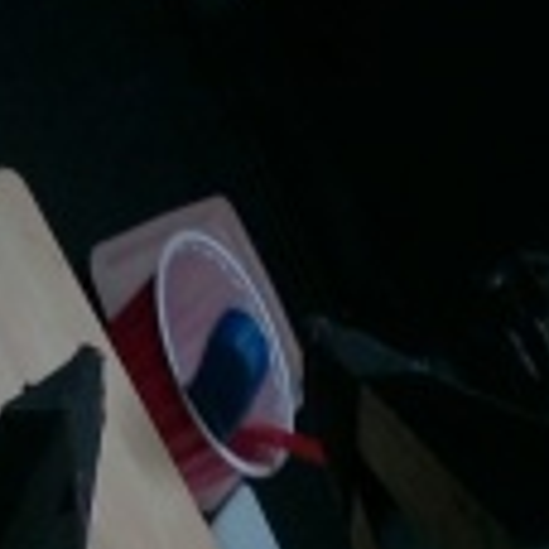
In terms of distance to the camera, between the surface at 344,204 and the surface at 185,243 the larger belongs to the surface at 344,204.
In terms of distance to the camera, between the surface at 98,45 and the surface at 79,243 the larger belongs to the surface at 98,45.
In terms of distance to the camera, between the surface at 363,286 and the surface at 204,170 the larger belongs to the surface at 363,286.
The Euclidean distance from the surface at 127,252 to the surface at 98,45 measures 6.4 inches.
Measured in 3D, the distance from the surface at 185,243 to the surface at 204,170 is 10.5 inches.
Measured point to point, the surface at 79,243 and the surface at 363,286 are 14.1 inches apart.
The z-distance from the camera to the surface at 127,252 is 19.5 inches.
